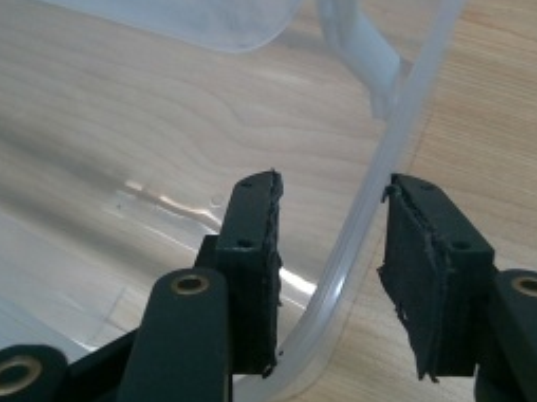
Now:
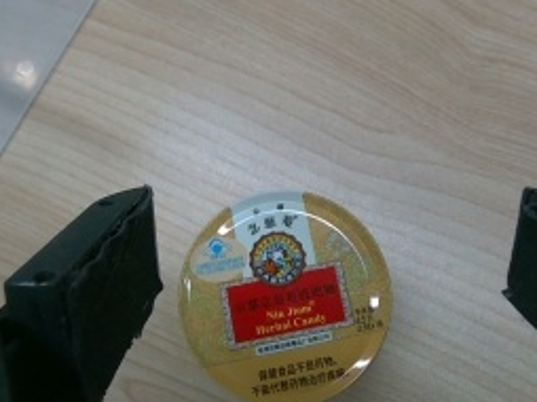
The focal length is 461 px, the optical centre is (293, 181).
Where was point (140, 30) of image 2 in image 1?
[454, 185]
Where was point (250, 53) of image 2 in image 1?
out of view
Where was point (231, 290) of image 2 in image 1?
out of view
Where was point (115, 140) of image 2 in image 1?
hidden
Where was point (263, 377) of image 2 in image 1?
out of view
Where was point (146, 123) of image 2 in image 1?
hidden
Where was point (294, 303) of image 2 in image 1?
out of view
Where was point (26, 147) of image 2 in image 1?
[366, 308]
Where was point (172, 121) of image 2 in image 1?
hidden
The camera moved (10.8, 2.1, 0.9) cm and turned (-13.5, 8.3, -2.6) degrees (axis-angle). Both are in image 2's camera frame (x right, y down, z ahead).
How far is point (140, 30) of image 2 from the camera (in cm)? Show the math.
Match in image 1: (454, 185)
Lens distortion: small
Corrected for the turn = (454, 185) rotated by (13.5, -8.3, 2.6) degrees = (387, 82)
Disparity in x = 387 - 140 = 247 px
Pixels from centre = 387 - 293 = 94 px
Depth = (focal length * move right - pixels from centre * move ahead) / disparity = (461 * 10.8 - 94 * 0.9) / 247 = (4978.8 - 84.6) / 247 = 4894.2 / 247 = 19.8 cm
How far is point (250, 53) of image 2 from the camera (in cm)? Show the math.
Match in image 1: out of view, so can't triangulate
Estimated depth: about 19.6 cm
